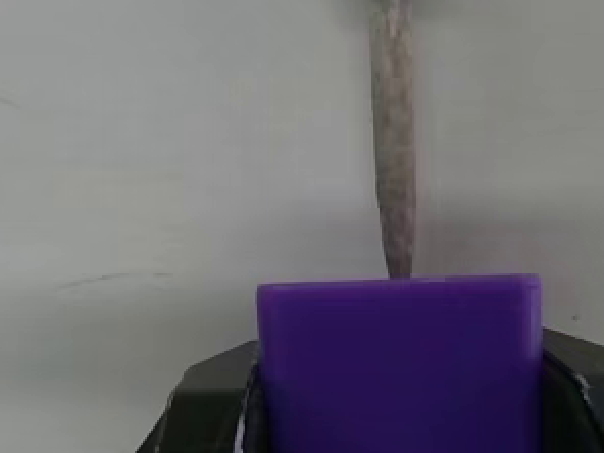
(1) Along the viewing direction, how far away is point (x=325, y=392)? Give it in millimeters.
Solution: Roughly 79 millimeters.
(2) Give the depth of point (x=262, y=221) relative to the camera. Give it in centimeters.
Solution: About 10.5 centimeters.
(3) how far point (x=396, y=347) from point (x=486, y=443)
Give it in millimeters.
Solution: About 13 millimeters, straight-line.
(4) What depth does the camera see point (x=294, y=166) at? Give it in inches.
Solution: Close to 4.1 inches.
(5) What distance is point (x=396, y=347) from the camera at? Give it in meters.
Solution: Around 0.079 meters.
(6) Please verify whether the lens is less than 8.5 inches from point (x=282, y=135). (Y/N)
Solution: Y
